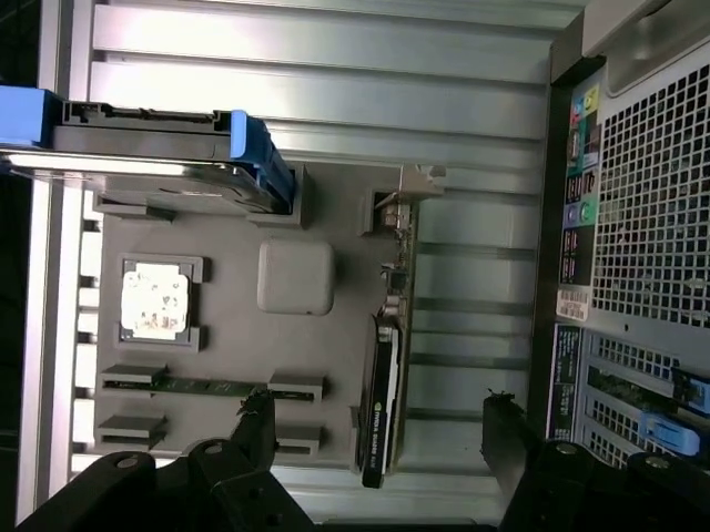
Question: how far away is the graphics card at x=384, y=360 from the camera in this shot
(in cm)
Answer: 23.0

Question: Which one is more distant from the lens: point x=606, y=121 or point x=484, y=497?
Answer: point x=484, y=497

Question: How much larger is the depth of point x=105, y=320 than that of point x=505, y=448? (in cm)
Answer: 17.1

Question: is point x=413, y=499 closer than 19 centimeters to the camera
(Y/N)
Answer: N

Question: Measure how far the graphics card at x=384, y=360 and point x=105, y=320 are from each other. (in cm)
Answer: 20.0

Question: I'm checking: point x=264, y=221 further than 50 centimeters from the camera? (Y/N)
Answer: N

